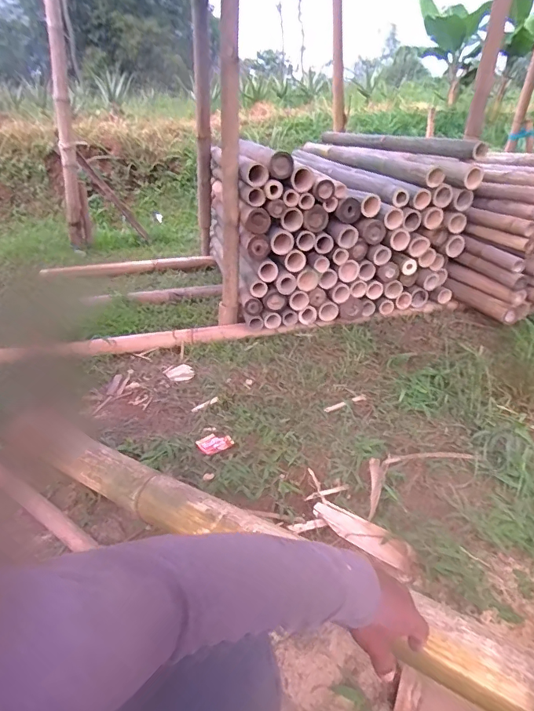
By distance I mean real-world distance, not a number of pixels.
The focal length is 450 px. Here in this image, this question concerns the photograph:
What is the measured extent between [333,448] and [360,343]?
0.62 meters

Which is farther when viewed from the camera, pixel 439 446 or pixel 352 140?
pixel 352 140

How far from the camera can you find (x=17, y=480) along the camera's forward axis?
1.13 m

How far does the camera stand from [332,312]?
1.82 m

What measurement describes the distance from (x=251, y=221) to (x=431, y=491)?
1054mm

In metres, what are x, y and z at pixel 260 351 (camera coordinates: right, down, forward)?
(-0.025, -0.016, 1.703)

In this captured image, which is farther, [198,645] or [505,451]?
[505,451]

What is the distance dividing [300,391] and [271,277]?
487 mm

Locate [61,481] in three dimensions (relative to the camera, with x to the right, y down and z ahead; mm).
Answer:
(-488, 300, 1076)

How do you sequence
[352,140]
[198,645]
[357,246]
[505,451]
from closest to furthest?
[198,645], [505,451], [357,246], [352,140]

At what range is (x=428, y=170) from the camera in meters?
1.66

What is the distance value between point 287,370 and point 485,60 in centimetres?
139.1

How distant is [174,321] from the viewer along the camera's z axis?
1987 millimetres

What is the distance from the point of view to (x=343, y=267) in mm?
1746

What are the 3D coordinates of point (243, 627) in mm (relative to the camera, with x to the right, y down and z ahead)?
(-20, 227, 378)

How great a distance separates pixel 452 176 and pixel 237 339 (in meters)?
1.01

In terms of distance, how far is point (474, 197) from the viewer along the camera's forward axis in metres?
1.78

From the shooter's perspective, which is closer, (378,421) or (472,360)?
(378,421)

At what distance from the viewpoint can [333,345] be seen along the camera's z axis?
172.4cm

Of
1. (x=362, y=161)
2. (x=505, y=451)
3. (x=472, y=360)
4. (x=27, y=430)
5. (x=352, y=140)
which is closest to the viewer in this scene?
(x=505, y=451)

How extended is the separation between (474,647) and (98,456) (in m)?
0.79

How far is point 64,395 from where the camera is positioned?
144.9cm

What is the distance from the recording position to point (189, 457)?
1.18 m
